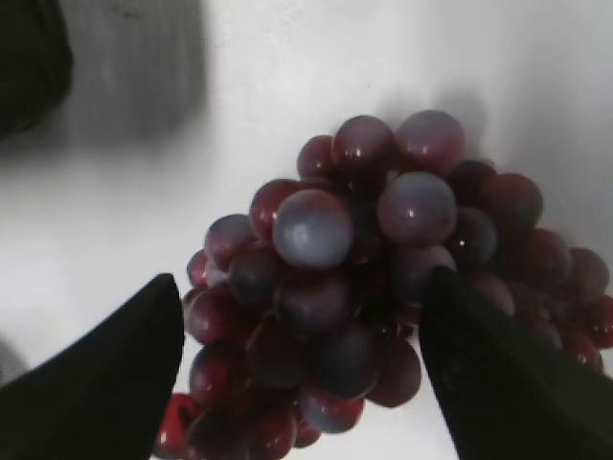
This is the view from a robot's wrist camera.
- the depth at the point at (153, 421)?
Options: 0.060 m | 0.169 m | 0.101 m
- 0.101 m
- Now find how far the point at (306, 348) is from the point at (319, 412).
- 0.018 m
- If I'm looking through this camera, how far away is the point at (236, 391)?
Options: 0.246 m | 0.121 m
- 0.121 m
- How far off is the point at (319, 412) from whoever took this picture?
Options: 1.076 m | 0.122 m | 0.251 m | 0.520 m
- 0.122 m
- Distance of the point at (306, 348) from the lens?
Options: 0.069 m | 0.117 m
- 0.117 m
